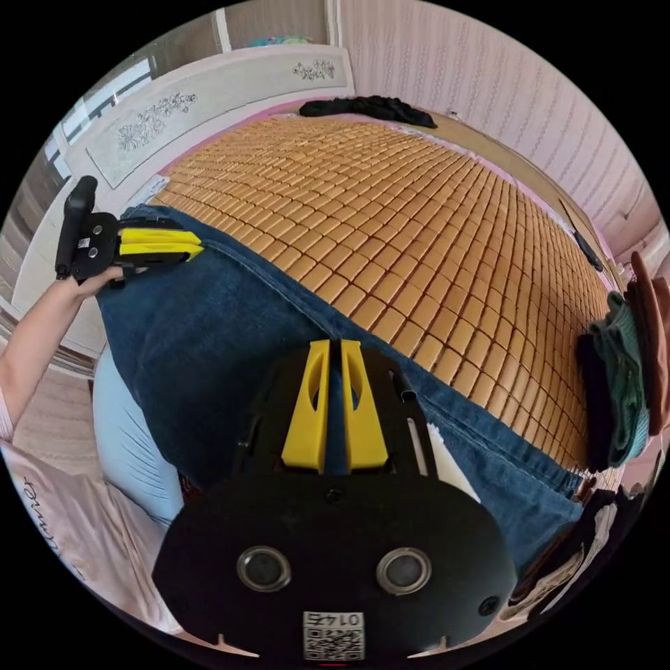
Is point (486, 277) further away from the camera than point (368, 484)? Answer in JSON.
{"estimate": true}

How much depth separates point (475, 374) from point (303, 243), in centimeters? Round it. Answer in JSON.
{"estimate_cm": 6}

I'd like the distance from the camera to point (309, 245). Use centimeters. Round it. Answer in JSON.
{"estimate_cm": 25}

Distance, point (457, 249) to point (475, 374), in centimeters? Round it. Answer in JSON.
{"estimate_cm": 19}

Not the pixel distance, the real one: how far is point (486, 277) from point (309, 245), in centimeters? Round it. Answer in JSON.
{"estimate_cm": 26}

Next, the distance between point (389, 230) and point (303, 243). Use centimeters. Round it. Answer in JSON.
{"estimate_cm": 13}

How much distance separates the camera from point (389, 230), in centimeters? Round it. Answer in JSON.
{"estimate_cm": 26}

